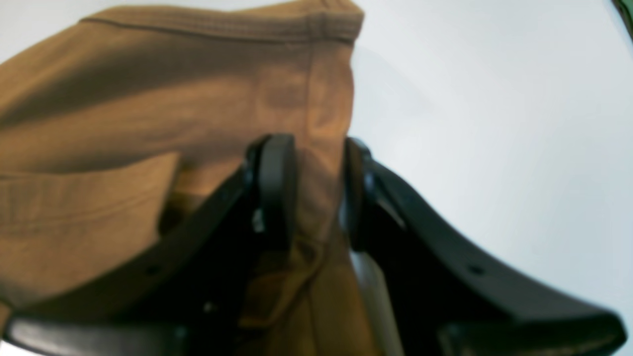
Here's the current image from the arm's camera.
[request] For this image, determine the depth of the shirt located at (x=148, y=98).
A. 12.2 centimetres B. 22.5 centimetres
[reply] A
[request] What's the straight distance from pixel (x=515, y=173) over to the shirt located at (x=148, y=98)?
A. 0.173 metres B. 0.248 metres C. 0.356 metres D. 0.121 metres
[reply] A
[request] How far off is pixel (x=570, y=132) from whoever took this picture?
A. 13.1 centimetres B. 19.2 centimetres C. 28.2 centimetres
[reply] A
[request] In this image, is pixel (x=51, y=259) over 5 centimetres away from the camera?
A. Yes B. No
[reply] A
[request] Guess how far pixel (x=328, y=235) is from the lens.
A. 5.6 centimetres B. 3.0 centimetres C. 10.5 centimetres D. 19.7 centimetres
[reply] C
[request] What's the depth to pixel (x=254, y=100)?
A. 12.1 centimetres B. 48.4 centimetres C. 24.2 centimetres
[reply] A
